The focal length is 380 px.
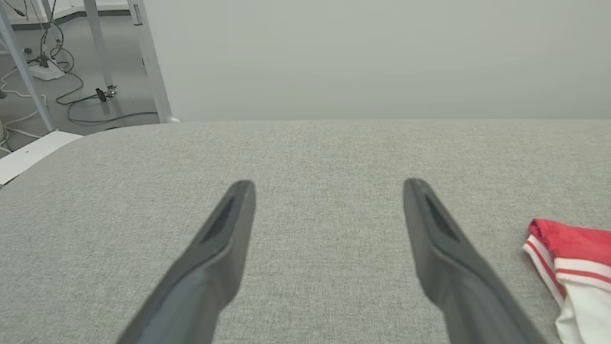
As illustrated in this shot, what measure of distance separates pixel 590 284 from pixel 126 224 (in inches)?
12.73

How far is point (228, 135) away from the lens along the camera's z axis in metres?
0.430

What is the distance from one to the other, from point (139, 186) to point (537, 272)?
0.329 m

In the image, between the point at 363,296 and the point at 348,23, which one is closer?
the point at 363,296

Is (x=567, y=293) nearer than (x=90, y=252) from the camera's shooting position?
Yes

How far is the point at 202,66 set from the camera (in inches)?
26.86

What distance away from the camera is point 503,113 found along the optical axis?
2.169 ft

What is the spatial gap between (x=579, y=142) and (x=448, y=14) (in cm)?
30.3

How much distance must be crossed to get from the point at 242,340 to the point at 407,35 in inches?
21.44

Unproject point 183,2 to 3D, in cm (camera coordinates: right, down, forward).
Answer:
(-20.4, -28.4, 62.1)

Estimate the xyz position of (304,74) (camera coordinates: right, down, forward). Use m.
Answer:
(-0.001, -0.175, 0.667)

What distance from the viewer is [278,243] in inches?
10.80

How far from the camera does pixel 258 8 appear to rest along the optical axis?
609 mm

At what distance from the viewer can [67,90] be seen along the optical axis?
1.637 meters

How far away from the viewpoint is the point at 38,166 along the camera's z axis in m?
0.427

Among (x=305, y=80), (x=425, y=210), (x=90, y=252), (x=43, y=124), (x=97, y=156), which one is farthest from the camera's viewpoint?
(x=43, y=124)

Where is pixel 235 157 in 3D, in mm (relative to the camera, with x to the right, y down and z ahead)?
(-71, -16, 381)

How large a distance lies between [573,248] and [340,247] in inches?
5.77

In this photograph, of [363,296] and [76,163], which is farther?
[76,163]

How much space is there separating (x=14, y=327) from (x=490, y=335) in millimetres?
282

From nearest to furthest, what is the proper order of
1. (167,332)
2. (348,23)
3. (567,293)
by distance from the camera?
(167,332) < (567,293) < (348,23)

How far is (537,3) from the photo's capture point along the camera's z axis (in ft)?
1.815

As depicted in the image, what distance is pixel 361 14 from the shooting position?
596mm
